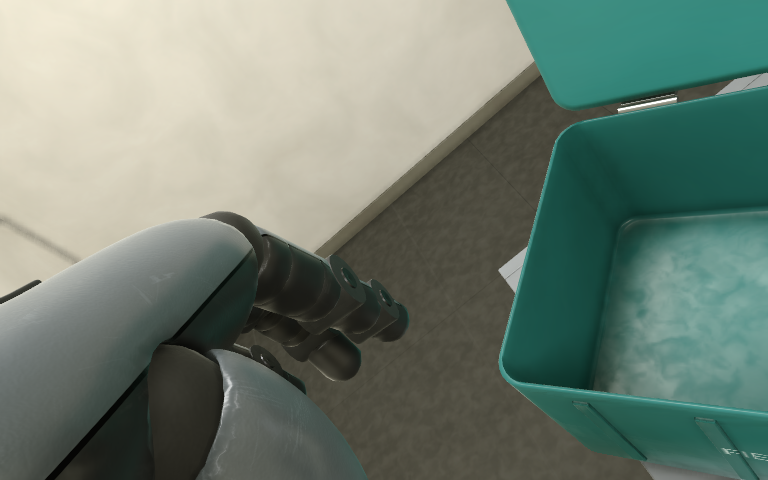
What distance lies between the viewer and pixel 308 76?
8.508 ft

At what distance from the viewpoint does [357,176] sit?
2953mm

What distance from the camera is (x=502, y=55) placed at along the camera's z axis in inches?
110.99

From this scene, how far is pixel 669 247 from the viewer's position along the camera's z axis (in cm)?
75.6

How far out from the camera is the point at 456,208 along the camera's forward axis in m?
2.776

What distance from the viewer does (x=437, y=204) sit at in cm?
287.2

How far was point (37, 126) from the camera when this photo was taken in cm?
237.5

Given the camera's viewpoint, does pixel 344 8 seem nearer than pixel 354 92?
Yes

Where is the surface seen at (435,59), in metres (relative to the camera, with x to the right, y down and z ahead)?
(0.232, -0.814, 2.728)

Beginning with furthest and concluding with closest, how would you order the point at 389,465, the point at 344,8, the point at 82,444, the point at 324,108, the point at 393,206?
the point at 393,206 > the point at 324,108 > the point at 344,8 > the point at 389,465 > the point at 82,444

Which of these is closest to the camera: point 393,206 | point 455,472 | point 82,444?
point 82,444

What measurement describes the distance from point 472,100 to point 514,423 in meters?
1.559

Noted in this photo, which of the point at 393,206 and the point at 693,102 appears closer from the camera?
the point at 693,102

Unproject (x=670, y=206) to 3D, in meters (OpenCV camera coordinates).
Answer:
(0.362, -0.042, 0.764)

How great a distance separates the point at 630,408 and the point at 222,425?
49.3 centimetres

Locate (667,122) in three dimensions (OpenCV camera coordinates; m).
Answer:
(0.302, -0.125, 0.644)

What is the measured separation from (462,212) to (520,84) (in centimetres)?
72.2

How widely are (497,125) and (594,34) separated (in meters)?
2.360

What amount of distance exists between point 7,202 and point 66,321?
113.09 inches

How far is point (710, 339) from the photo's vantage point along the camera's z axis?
66.7 centimetres

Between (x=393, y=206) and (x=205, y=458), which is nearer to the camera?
(x=205, y=458)

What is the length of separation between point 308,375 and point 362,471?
9.037 ft

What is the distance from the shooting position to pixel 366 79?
268.2cm
